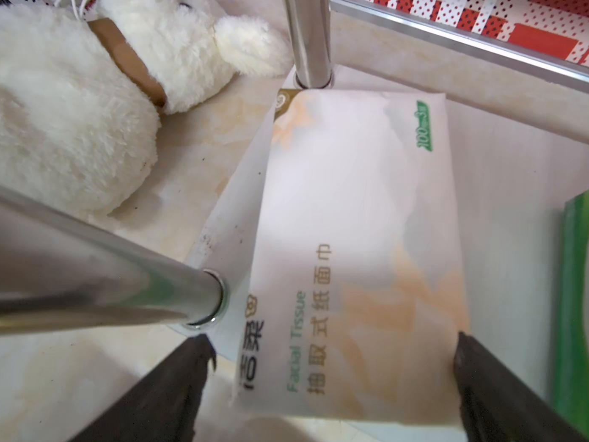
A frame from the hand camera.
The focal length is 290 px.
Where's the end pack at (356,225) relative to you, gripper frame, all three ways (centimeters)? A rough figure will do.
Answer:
right: 1, up: 2, forward: 3
